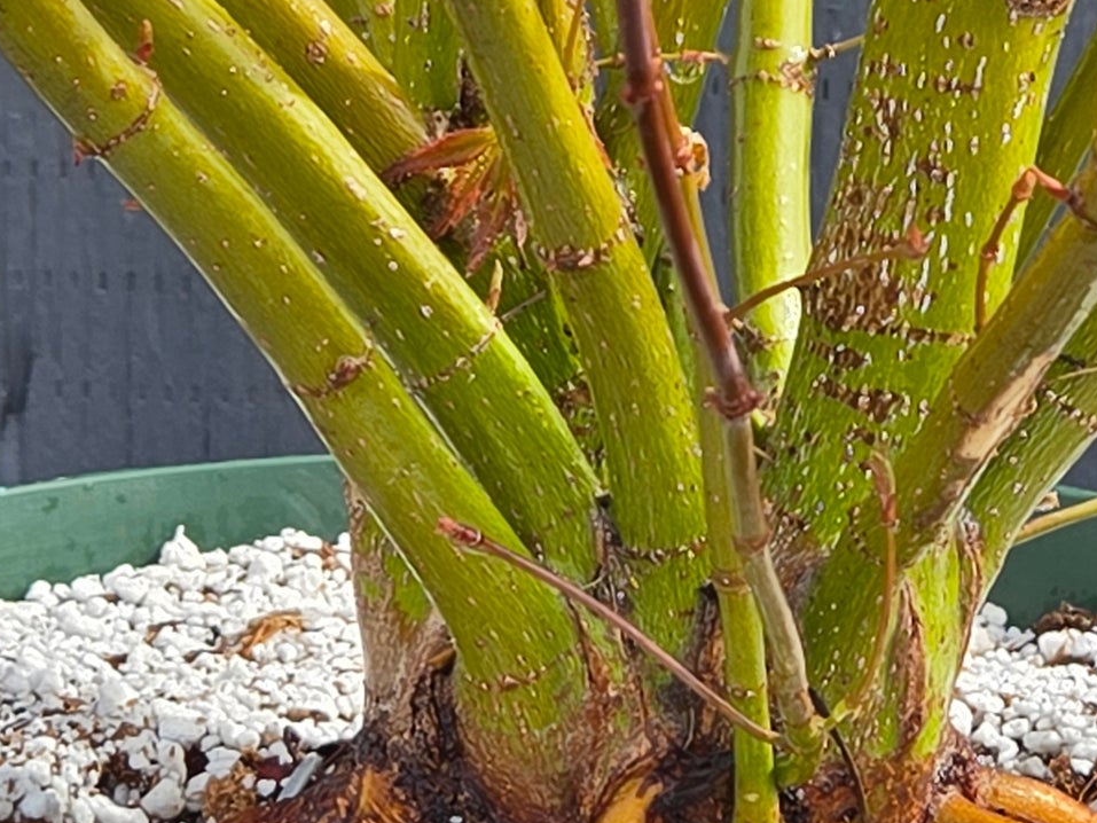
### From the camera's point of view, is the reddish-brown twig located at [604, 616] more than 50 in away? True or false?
False

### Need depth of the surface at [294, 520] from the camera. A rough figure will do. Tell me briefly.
Depth: 32 in.

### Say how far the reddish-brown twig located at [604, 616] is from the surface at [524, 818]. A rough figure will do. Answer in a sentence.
It comes to 3 in.

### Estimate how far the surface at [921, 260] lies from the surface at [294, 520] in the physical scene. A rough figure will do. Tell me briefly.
Around 12 in, point to point.

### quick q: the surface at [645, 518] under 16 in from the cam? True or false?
False

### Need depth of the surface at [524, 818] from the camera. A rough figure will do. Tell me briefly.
Somewhere near 23 in.

